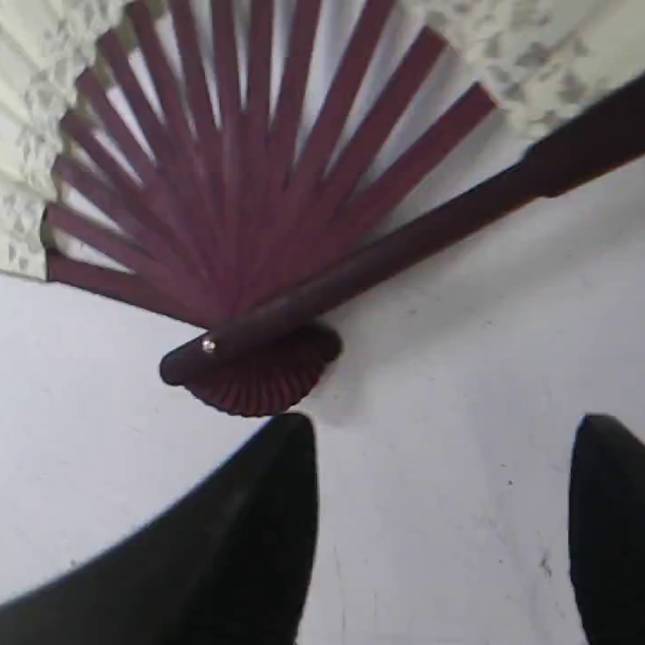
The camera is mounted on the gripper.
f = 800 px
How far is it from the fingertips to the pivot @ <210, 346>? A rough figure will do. 0.13 m
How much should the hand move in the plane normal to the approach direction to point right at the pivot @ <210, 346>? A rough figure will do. left by 0.07 m / down by 0.03 m
